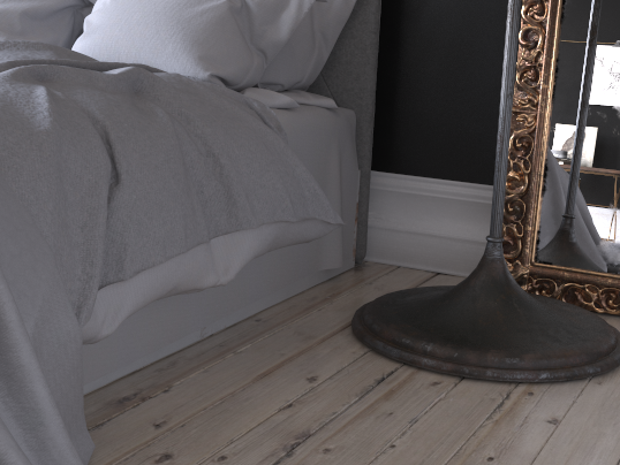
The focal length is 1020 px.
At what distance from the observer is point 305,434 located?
2170mm

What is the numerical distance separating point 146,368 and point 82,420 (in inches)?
20.4

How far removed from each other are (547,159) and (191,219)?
136cm

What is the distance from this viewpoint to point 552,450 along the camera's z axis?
2147mm

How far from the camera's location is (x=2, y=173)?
1894mm

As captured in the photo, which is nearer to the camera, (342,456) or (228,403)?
(342,456)

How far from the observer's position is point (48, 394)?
1.69m

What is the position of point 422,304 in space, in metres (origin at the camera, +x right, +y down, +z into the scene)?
(0.32, 0.20, 2.88)

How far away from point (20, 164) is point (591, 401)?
1.42 metres

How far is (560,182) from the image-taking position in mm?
3214

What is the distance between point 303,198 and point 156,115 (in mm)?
482

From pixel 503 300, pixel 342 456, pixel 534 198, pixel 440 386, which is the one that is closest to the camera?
pixel 342 456

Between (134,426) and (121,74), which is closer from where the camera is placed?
(134,426)

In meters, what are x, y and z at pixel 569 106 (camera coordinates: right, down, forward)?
(0.82, -0.40, 3.18)

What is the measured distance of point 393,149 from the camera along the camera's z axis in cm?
365

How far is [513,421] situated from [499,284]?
586 mm

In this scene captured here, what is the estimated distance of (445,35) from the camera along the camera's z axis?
349cm

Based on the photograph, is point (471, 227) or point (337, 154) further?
point (471, 227)

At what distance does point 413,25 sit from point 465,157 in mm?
495

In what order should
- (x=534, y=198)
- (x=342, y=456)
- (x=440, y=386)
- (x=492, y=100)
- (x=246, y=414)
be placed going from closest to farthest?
1. (x=342, y=456)
2. (x=246, y=414)
3. (x=440, y=386)
4. (x=534, y=198)
5. (x=492, y=100)

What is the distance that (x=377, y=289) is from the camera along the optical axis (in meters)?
3.34

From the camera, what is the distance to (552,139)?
10.5 ft

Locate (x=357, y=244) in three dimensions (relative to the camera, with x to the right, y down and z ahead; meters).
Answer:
(0.17, 0.04, 3.61)
